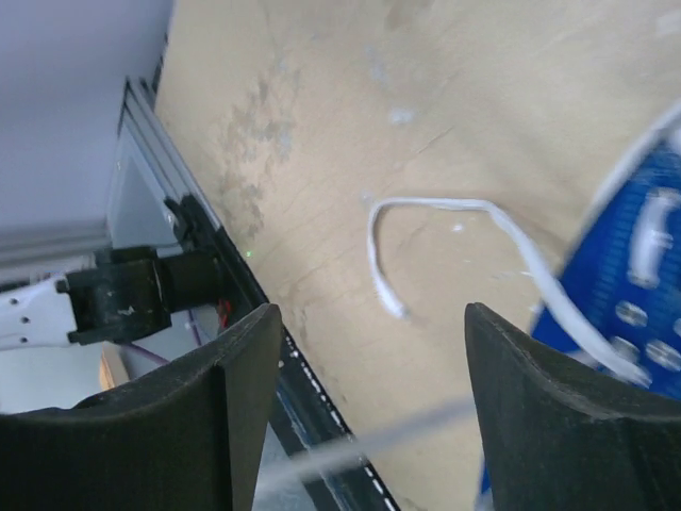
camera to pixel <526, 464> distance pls 3.3 inches, roughly.
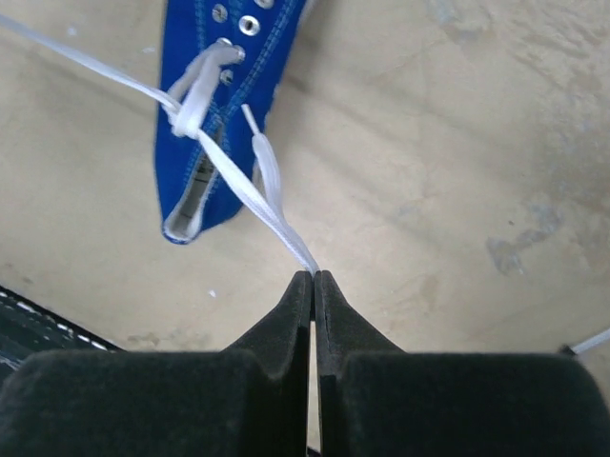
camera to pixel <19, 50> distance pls 11.6 inches, roughly.
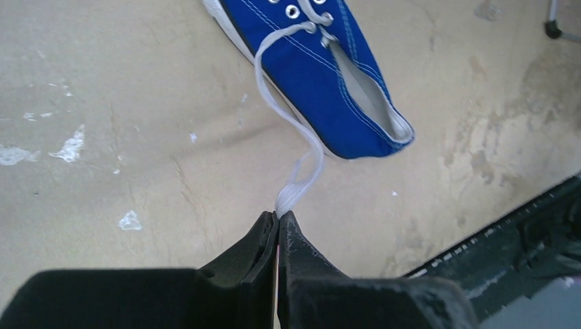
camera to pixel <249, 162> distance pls 10.3 inches, roughly.
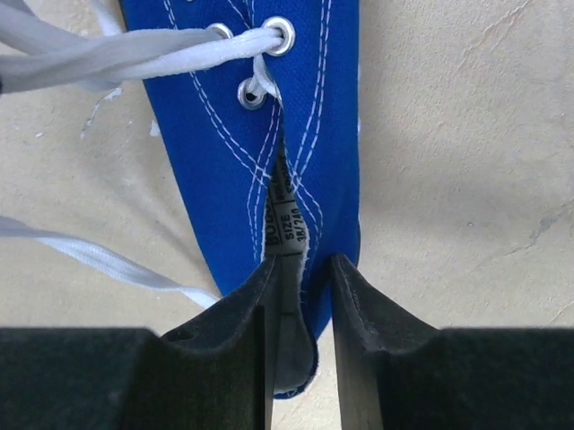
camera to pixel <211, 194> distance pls 5.9 inches, roughly.
